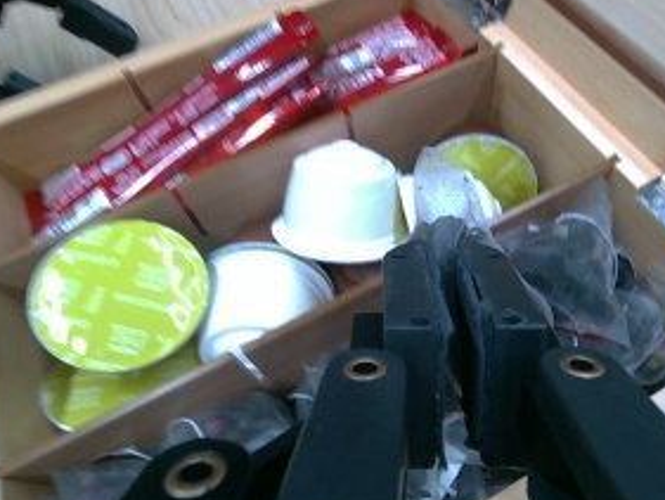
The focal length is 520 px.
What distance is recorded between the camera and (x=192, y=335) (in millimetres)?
182

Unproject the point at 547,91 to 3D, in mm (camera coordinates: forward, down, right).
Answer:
(185, -60, 81)

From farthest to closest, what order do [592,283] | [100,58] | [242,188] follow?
[100,58]
[242,188]
[592,283]

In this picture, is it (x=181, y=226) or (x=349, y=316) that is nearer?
(x=349, y=316)

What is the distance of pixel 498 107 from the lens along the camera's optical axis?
0.213m

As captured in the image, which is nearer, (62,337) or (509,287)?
(509,287)

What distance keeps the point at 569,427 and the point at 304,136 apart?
15.5 centimetres

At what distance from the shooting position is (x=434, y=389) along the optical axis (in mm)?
78

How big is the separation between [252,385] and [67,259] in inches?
2.91

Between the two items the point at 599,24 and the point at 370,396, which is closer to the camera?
the point at 370,396

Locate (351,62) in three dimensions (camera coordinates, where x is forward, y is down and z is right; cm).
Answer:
(23.5, -8.5, 0.9)

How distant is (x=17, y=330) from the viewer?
189mm

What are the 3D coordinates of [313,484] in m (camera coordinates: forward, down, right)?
(0.052, 0.024, -0.002)

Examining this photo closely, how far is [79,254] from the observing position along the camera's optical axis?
181mm

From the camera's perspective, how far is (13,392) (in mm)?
171

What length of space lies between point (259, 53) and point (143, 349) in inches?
5.06

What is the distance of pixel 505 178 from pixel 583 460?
16.1 centimetres

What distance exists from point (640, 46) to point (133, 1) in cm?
34.3

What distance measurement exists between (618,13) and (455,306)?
1.020 feet

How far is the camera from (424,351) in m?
0.077

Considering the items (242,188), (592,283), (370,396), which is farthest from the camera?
(242,188)

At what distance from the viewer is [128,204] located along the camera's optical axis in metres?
0.190

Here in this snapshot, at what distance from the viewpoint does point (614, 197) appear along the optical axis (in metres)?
0.169
